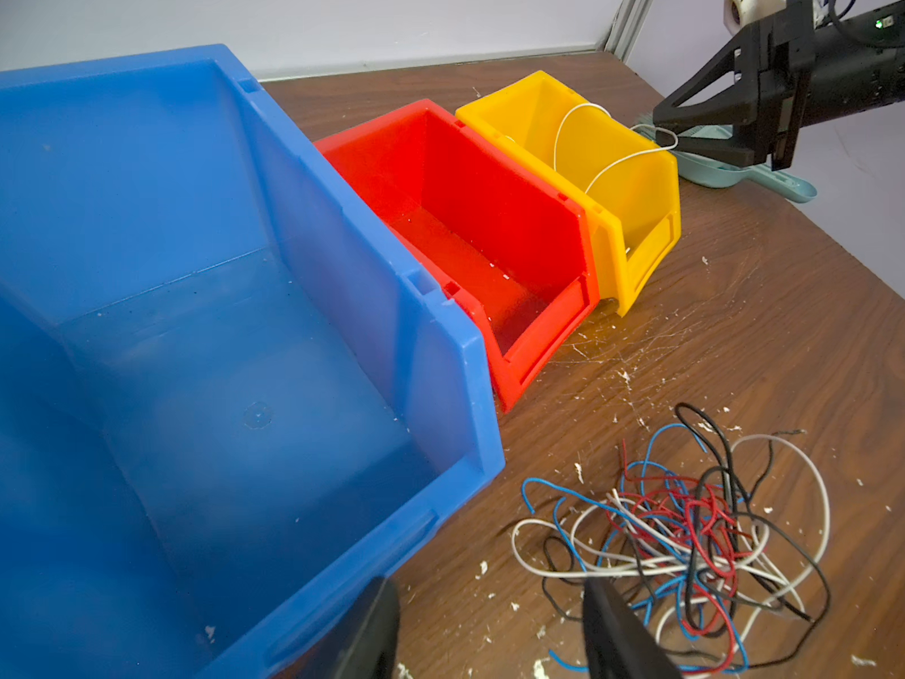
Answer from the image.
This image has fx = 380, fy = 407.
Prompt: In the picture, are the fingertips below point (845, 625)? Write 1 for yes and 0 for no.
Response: 0.

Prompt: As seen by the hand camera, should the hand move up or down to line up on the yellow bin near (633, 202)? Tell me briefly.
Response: Up, in the image.

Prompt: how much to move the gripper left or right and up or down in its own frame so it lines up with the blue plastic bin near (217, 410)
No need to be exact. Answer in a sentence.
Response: The sideways and vertical offset from the gripper's axis to the blue plastic bin near (217, 410) is 154 mm to the left and 31 mm down.

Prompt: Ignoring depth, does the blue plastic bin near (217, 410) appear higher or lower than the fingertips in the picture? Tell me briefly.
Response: In the picture, the blue plastic bin near (217, 410) appears higher than the fingertips.

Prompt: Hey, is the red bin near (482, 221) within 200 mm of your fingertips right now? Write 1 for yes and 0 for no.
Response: 0

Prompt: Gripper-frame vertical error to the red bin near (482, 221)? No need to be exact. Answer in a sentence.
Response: For the arm to point straight at the red bin near (482, 221), its up/down shift in the gripper's own frame is 49 mm up.

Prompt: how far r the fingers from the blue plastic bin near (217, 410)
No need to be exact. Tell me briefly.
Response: Looks like 199 mm.

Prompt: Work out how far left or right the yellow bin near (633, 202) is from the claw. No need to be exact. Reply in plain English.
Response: 135 mm to the right to line up with the yellow bin near (633, 202).

